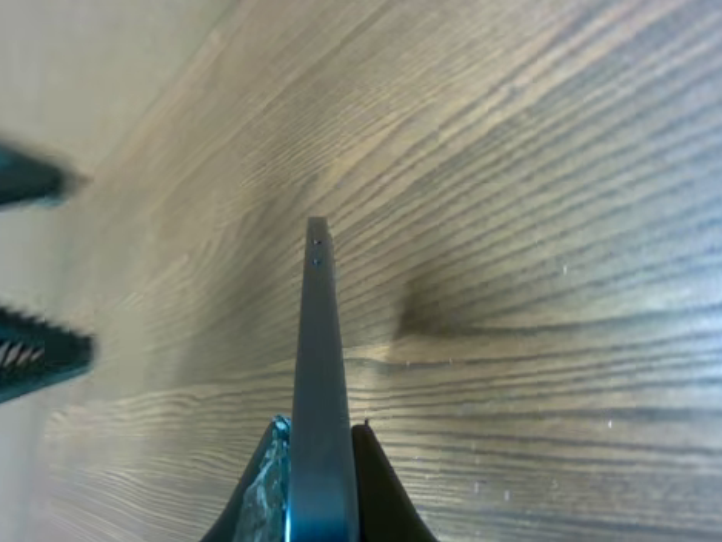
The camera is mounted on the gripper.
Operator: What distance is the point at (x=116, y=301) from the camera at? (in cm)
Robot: around 58.4 centimeters
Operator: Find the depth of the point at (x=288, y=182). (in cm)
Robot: around 35.3 centimeters
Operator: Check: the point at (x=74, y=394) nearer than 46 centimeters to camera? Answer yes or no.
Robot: no
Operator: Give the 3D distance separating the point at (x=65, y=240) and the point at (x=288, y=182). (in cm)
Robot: around 64.0 centimeters
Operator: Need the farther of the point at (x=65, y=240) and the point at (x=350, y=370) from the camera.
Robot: the point at (x=65, y=240)
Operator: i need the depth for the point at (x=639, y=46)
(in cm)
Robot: around 19.1 centimeters
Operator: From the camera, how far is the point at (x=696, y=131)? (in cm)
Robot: around 17.1 centimeters
